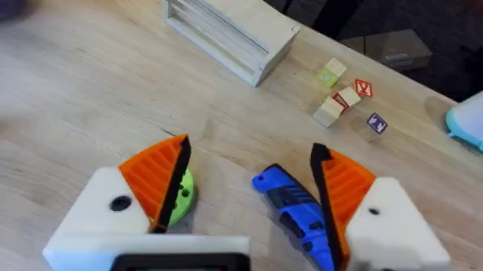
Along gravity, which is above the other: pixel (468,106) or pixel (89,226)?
pixel (89,226)
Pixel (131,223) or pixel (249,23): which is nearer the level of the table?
pixel (249,23)
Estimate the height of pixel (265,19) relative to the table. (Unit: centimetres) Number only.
5.2
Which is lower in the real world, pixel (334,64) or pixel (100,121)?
pixel (100,121)
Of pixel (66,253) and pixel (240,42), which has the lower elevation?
pixel (240,42)
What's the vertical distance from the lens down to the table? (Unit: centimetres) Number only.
34.1
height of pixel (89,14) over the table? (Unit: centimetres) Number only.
0.0
